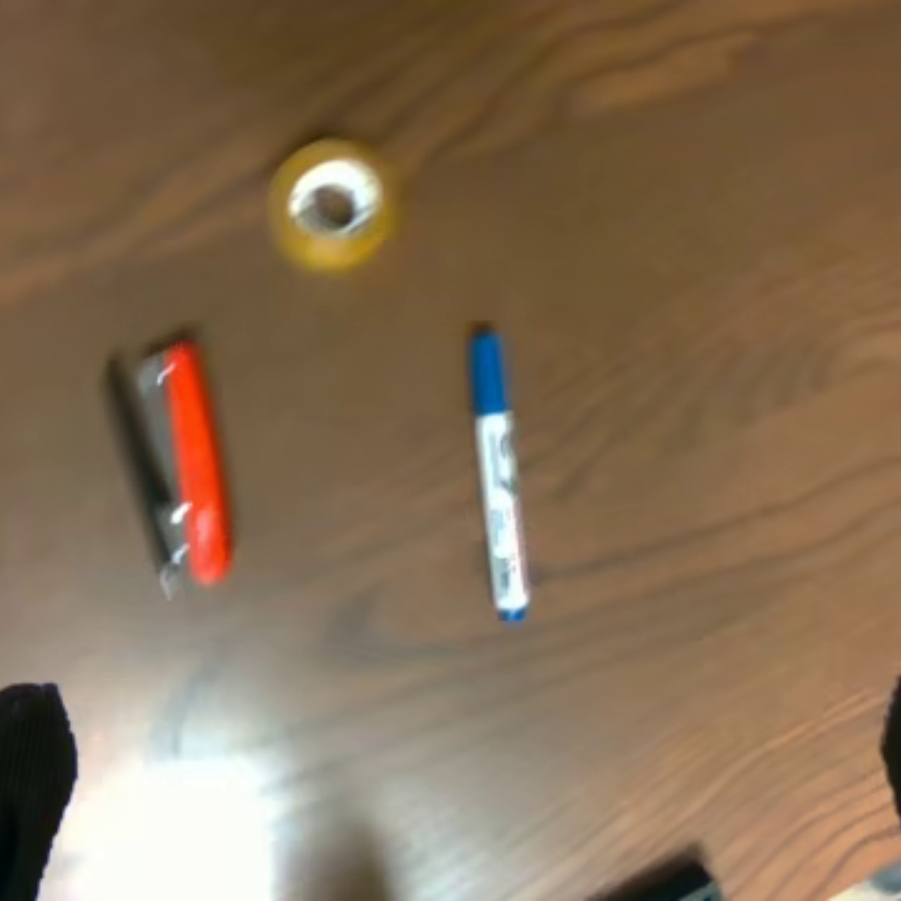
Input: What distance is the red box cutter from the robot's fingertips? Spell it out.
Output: thirty-one centimetres
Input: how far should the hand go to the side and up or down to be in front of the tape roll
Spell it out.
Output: six centimetres left, then two centimetres up
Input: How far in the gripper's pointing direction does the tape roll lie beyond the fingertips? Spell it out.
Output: thirty-three centimetres
